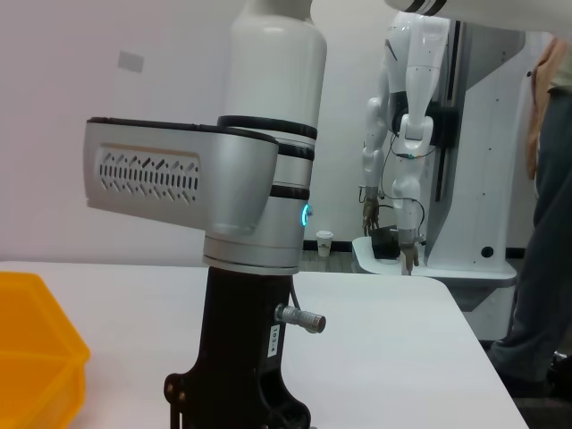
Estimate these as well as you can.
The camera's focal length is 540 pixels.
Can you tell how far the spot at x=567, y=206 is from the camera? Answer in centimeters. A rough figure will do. 143 cm
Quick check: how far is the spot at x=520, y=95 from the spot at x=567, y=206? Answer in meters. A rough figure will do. 0.55 m
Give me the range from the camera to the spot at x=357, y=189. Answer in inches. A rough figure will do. 105 in
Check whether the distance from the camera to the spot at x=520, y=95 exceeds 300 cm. No
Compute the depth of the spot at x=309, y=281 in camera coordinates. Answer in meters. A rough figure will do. 0.68 m
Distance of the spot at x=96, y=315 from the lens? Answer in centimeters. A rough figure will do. 59 cm
